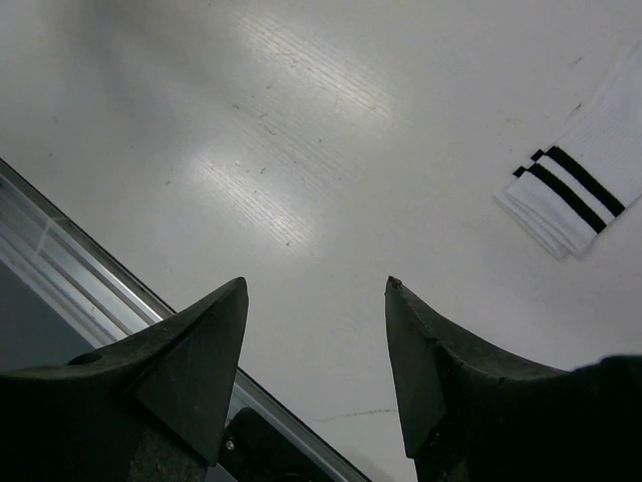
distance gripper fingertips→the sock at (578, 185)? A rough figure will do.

10 in, roughly.

